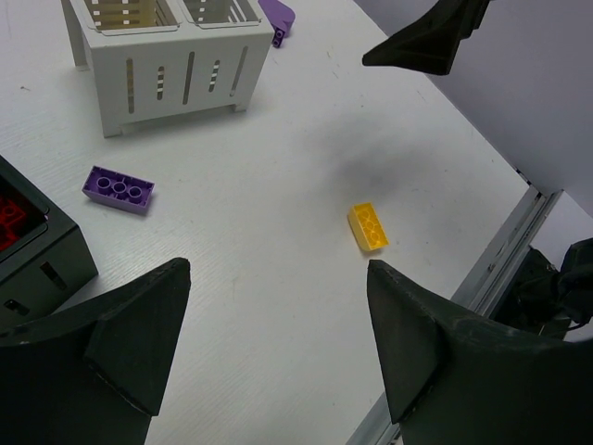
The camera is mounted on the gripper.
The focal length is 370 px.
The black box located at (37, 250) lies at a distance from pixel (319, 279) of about 295 millimeters.
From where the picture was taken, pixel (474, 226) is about 576 millimeters away.
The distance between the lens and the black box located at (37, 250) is 237 millimeters.
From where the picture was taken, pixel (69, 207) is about 377 millimeters away.
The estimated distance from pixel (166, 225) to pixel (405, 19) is 627 millimeters.
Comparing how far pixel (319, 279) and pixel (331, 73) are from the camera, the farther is pixel (331, 73).
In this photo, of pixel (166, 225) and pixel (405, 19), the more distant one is pixel (405, 19).
